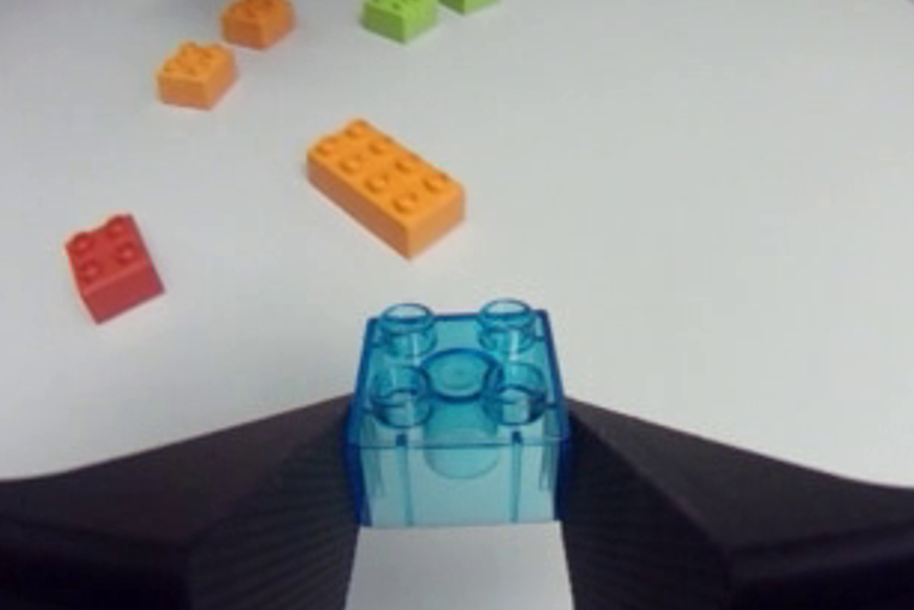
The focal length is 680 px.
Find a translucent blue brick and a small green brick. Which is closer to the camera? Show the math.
Translucent blue brick: pixel (459, 415), depth ≈ 9.4 cm
Small green brick: pixel (400, 10), depth ≈ 36.6 cm
Depths: 9.4 < 36.6
Answer: translucent blue brick
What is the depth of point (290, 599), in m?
0.071
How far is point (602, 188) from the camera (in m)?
0.298
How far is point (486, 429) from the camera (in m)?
0.092
